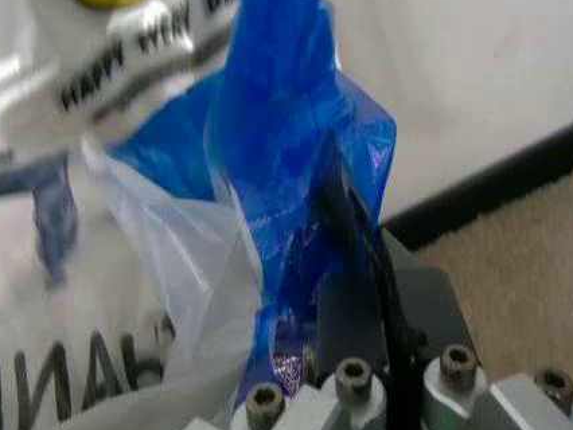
Q: whats closer to the camera point (292, 159) or point (494, 341)
A: Point (292, 159).
Q: whats closer to the camera point (417, 43) or point (236, 159)
A: Point (236, 159).
Q: whats closer to the camera point (486, 34) or point (358, 208)
A: Point (358, 208).
Q: Point (45, 18) is how far from the camera?
A: Approximately 39.2cm.
Q: I want to know how far point (486, 34) is from point (358, 208).
A: About 39.3cm.
